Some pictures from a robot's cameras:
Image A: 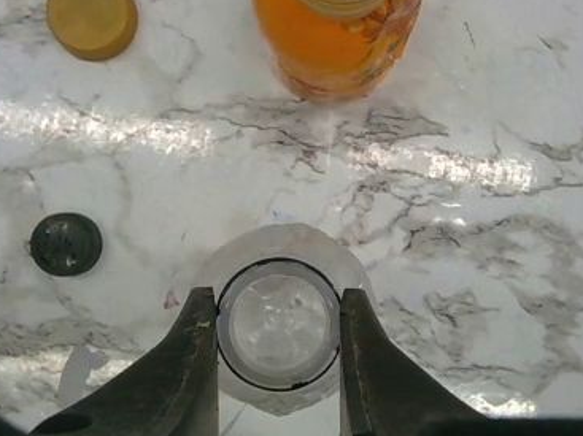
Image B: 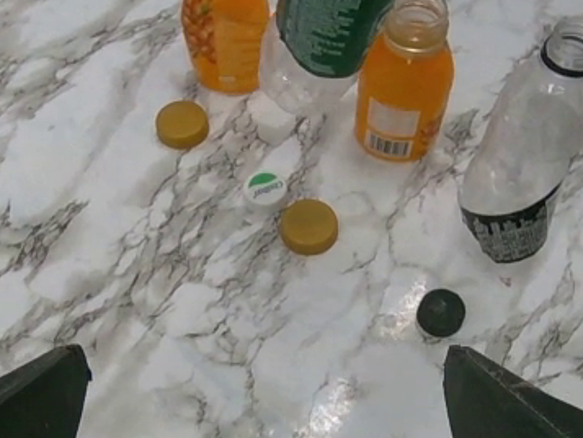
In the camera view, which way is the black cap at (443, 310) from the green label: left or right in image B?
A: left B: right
B
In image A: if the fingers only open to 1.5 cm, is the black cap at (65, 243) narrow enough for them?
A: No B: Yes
A
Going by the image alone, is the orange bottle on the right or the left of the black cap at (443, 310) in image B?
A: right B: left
B
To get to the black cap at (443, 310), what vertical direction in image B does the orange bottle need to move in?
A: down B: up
A
